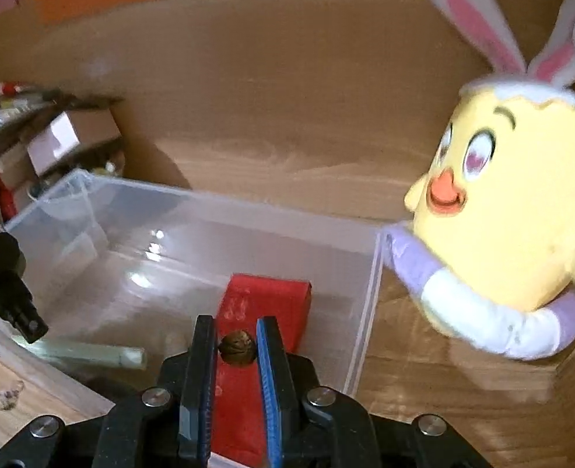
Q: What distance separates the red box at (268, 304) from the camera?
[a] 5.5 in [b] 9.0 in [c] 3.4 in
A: b
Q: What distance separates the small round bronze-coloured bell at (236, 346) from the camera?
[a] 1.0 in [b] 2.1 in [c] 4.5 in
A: c
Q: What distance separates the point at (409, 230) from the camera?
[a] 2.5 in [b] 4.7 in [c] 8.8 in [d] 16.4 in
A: c
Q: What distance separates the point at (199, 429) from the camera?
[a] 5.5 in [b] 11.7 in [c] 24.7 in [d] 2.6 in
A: d
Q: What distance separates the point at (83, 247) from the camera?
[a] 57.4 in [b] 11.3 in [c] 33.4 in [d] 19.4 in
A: b
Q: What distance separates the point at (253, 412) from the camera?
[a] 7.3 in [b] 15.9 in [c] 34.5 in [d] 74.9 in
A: a
